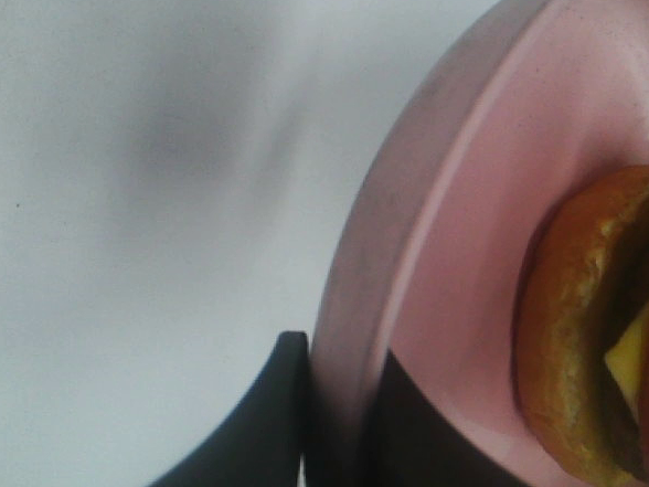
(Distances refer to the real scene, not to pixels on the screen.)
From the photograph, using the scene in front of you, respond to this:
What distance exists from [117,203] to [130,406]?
0.296ft

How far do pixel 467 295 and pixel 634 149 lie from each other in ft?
0.22

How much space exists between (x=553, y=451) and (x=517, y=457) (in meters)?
0.01

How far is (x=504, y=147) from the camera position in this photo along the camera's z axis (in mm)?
137

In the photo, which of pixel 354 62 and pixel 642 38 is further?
pixel 354 62

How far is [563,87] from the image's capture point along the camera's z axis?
0.14 meters

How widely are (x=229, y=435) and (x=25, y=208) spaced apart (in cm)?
17.1

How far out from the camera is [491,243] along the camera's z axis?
144 mm

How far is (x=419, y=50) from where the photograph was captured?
11.94 inches

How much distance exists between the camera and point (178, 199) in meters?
0.24

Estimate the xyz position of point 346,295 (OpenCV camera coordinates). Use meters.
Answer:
(0.003, 0.008, 0.089)

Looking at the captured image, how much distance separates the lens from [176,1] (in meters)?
0.23

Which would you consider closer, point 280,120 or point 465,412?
point 465,412

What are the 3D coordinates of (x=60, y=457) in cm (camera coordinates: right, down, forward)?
(-11.0, 8.9, 23.4)

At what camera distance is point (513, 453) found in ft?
0.52

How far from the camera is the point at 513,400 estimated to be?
0.513 feet

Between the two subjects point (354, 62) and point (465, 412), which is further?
point (354, 62)

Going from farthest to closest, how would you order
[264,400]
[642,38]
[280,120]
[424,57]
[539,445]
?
[424,57], [280,120], [539,445], [642,38], [264,400]

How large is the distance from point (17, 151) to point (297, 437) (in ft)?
0.57

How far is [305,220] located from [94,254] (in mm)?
101

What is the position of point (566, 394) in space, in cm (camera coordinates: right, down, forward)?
(6.2, 3.8, 14.3)

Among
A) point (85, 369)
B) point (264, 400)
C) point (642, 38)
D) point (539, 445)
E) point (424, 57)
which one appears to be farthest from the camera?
point (424, 57)

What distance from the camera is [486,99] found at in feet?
0.27
